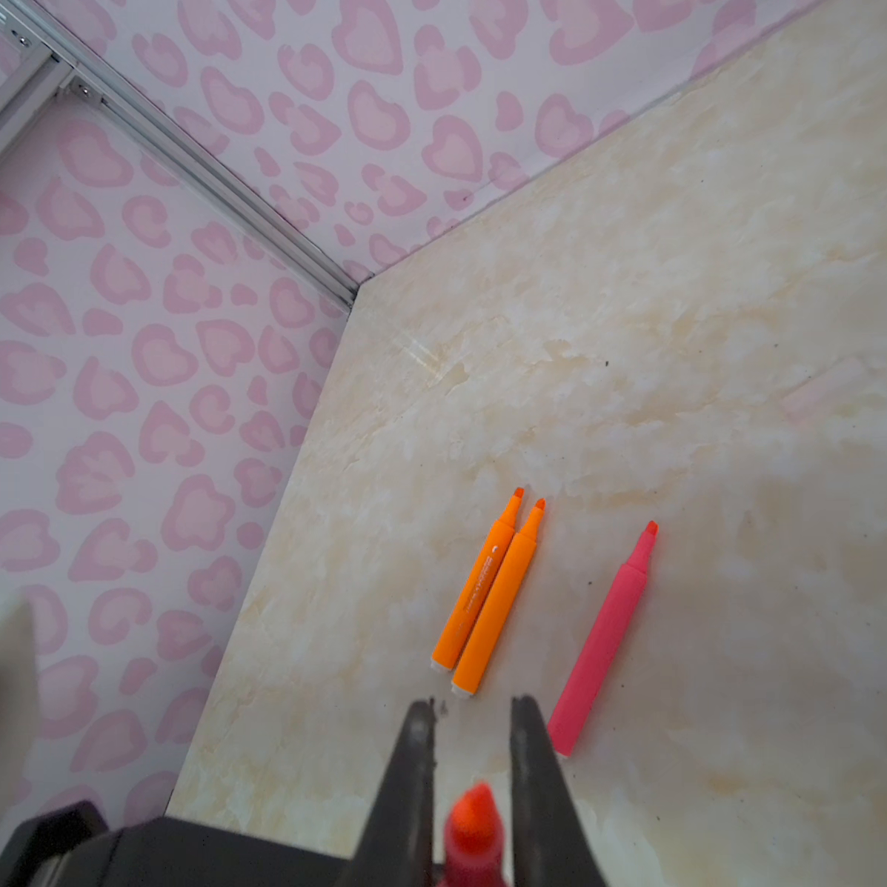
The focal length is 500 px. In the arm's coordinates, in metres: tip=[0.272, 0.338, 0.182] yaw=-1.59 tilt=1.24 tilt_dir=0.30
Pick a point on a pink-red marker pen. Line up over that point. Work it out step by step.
Pink-red marker pen: at (611, 625)
Where the gripper would land: (755, 790)
Offset right in the picture ≈ -0.043 m
Offset up in the picture ≈ 0.068 m
Picture right, in the arm's axes = (cos(yaw), sin(yaw)) = (cos(-1.59), sin(-1.59)) = (-0.019, -1.000)
Picture up, in the arm's axes = (-sin(yaw), cos(yaw)) = (1.000, -0.019)
Move = offset right · picture right + offset up · picture up = -0.043 · (-0.019, -1.000) + 0.068 · (1.000, -0.019) = (0.069, 0.042) m
Target = tip + move = (0.272, 0.338) + (0.069, 0.042) = (0.341, 0.380) m
Distance to move = √(0.069² + 0.042²) = 0.081 m
Lined up to begin with (within 0.02 m)? 0.081 ≥ 0.02, so no
